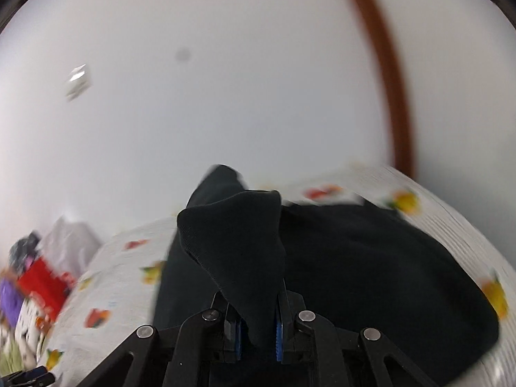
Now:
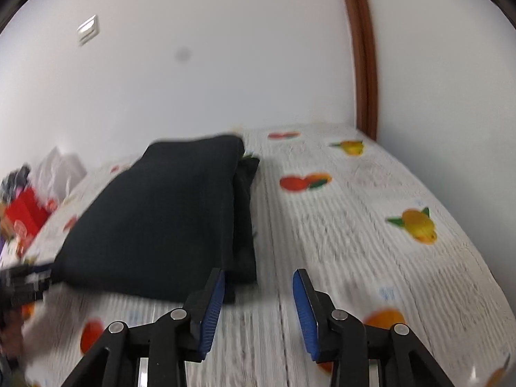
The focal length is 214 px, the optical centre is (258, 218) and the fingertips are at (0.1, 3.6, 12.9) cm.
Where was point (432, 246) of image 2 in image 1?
[505, 320]
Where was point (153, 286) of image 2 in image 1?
out of view
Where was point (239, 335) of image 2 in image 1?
out of view
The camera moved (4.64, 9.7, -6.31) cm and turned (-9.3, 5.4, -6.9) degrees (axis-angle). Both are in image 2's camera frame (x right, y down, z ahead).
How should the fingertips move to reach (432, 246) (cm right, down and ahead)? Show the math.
Match in image 1: (505, 320)
Lens distortion: too large to triangulate
Depth: about 19.0 cm
Right of the camera: about 20.7 cm
Down from the camera: about 3.3 cm
Offset = (right, down, depth) - fingertips = (20.7, 3.3, 19.0) - (0.1, 3.6, 12.9) = (20.6, -0.3, 6.1) cm
Between the fingers? no
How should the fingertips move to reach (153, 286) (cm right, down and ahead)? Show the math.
Match in image 1: out of view, so can't triangulate
Depth: about 17.7 cm
Right of the camera: about -9.9 cm
Down from the camera: about 6.4 cm
Offset = (right, down, depth) - fingertips = (-9.9, 6.4, 17.7) - (0.1, 3.6, 12.9) = (-10.0, 2.8, 4.8) cm
Between the fingers? no
